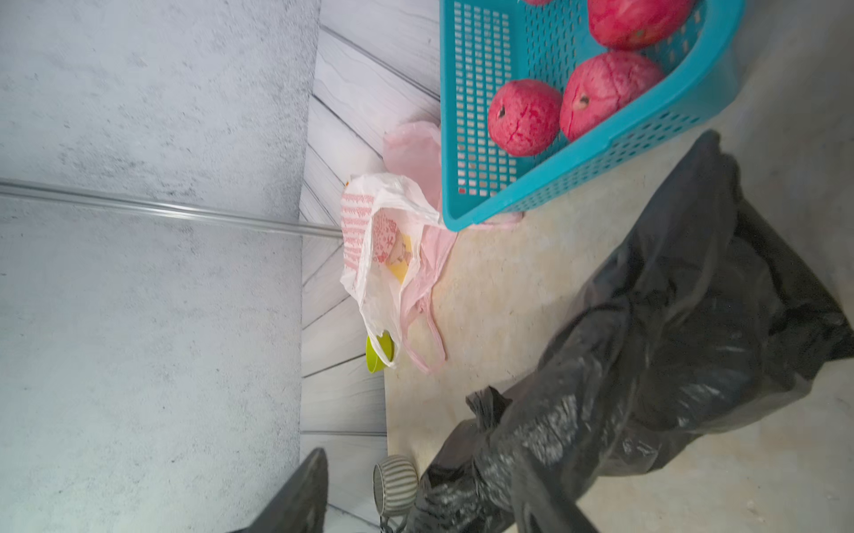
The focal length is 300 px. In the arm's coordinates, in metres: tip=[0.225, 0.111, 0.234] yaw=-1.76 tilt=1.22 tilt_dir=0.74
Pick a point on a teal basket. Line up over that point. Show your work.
Teal basket: at (505, 39)
Going straight down, the gripper lands at: (749, 393)
Gap right in the picture: about -0.167 m
Gap up in the picture: about 0.367 m
Picture right, in the arm's axes = (cos(yaw), sin(yaw)) = (cos(-1.76), sin(-1.76)) = (-0.188, -0.982)
Picture up, in the arm's axes = (-sin(yaw), cos(yaw)) = (0.982, -0.188)
Move = gap right * picture right + gap up * picture up = -0.167 * (-0.188, -0.982) + 0.367 * (0.982, -0.188) = (0.392, 0.095) m
New position = tip + move = (0.225, 0.111) + (0.392, 0.095) = (0.617, 0.206) m
Length of the move = sqrt(0.392^2 + 0.095^2) = 0.403 m
Lined up already (within 0.02 m)? 0.403 >= 0.02, so no
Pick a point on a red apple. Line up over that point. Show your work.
Red apple: at (526, 102)
Going straight down, the gripper lands at: (749, 393)
Gap right in the picture: about -0.107 m
Gap up in the picture: about 0.236 m
Picture right, in the arm's axes = (cos(yaw), sin(yaw)) = (cos(-1.76), sin(-1.76)) = (-0.188, -0.982)
Picture up, in the arm's axes = (-sin(yaw), cos(yaw)) = (0.982, -0.188)
Move = gap right * picture right + gap up * picture up = -0.107 * (-0.188, -0.982) + 0.236 * (0.982, -0.188) = (0.252, 0.061) m
New position = tip + move = (0.225, 0.111) + (0.252, 0.061) = (0.477, 0.172) m
Length of the move = sqrt(0.252^2 + 0.061^2) = 0.259 m
Lined up already (within 0.02 m)? 0.259 >= 0.02, so no
